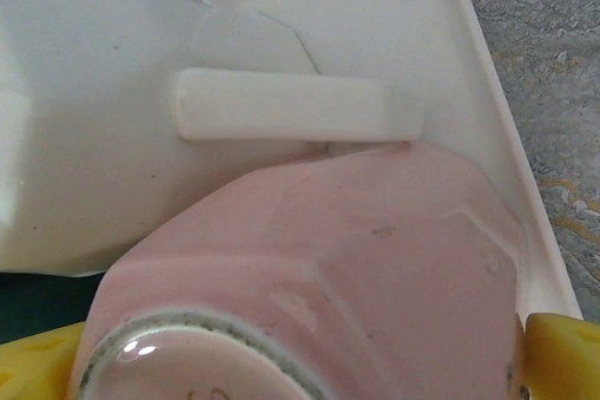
Q: Ignoring horizontal offset, is the pink mug at pixel 324,284 down or up from the tray at pixel 454,37 in the frame?
A: down
Q: How does the pink mug at pixel 324,284 compare with the tray at pixel 454,37 in distance from the camera? Answer closer or farther.
A: closer
Q: For the tray at pixel 454,37, the stationary target, which direction must the pink mug at pixel 324,284 be moved horizontally in the image?
A: right
